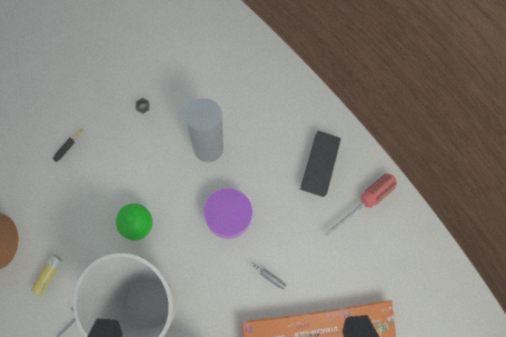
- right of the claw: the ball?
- No.
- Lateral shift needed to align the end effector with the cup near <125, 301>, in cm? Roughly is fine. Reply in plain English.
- 12 cm to the left, more or less.
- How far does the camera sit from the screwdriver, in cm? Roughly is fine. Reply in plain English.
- Somewhere near 40 cm.
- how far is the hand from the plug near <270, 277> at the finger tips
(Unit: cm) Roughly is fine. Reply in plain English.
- 25 cm from the fingertips.
